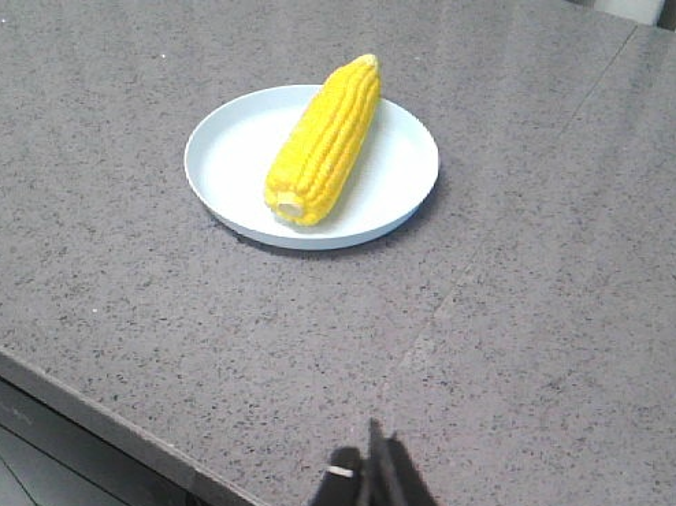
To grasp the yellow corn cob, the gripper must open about 4.7 centimetres.
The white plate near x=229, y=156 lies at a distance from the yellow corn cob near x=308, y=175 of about 10.2 centimetres.
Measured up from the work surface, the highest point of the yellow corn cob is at 5.1 centimetres.
